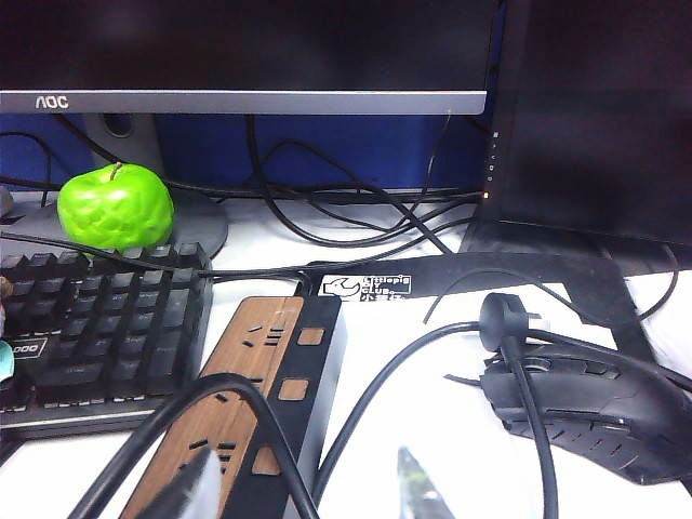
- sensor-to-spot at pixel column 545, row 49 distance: 34.4 cm
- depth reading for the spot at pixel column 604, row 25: 32.8 cm
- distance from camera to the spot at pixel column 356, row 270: 41.4 cm
